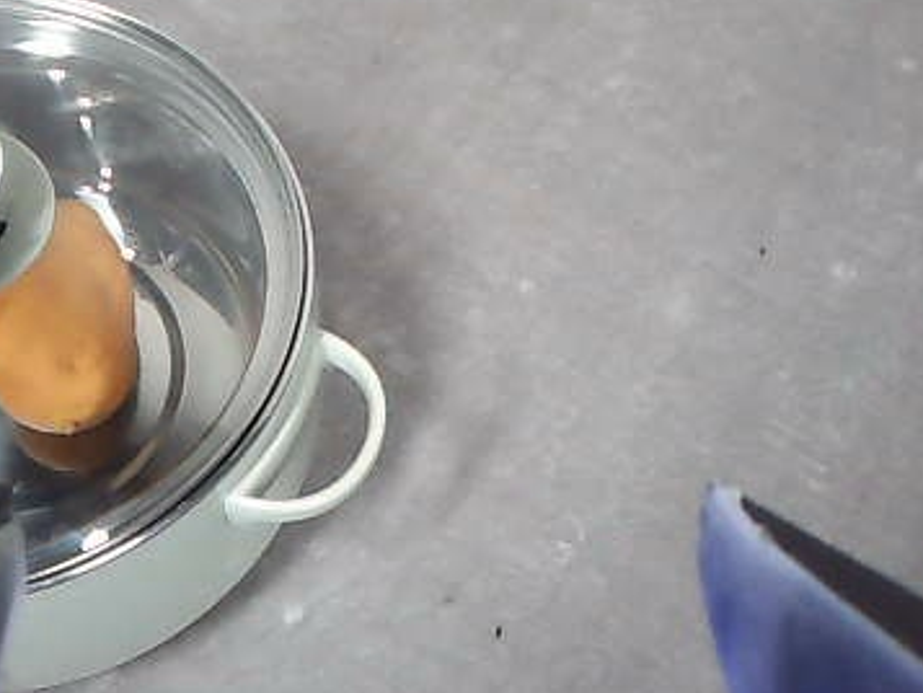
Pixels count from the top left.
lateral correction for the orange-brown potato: left
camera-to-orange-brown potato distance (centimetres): 42.7
